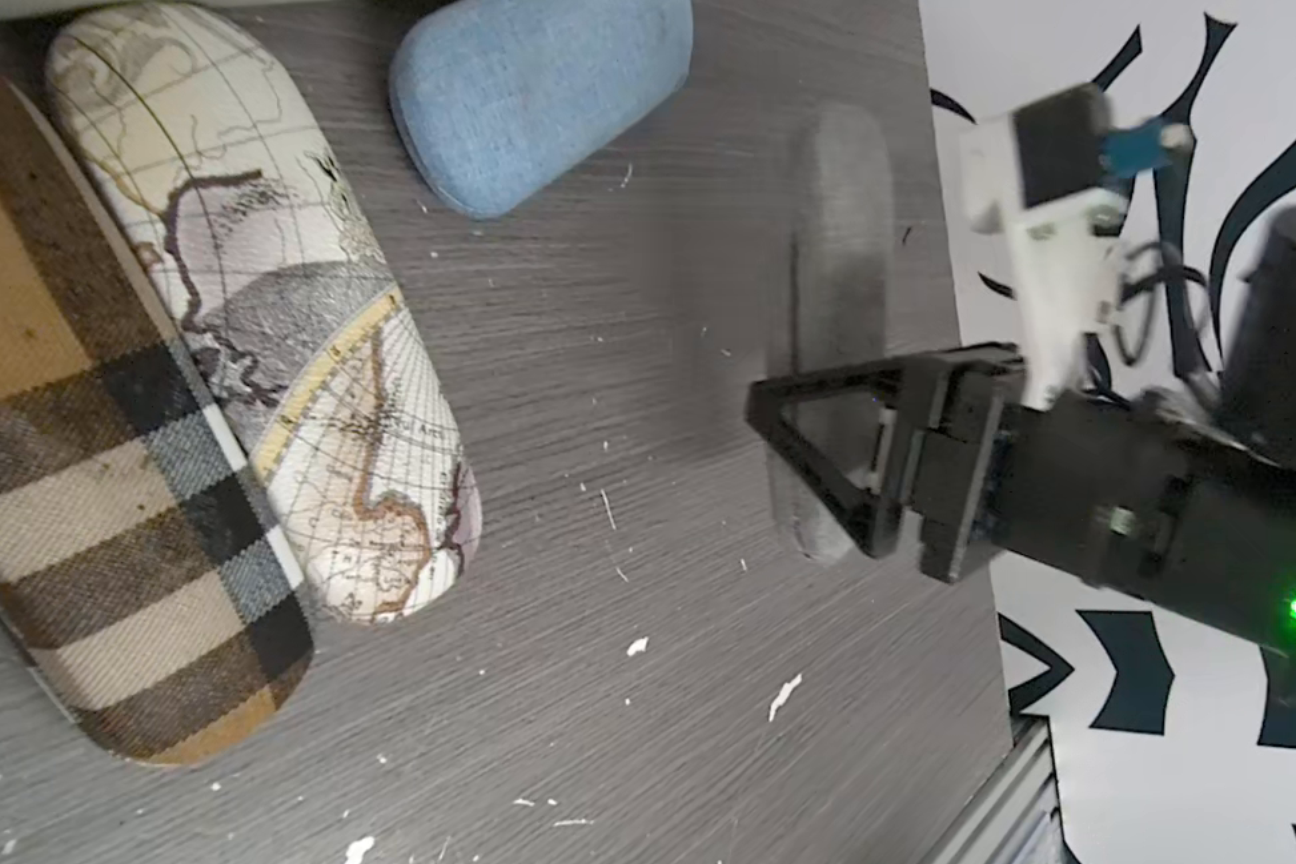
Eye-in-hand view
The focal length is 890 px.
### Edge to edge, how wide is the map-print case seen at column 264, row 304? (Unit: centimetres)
5.7 cm.

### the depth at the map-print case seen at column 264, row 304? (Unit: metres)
0.225 m.

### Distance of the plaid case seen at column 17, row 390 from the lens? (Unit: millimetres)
183 mm.

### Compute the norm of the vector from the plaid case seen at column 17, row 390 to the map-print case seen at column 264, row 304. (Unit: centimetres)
5.8 cm.

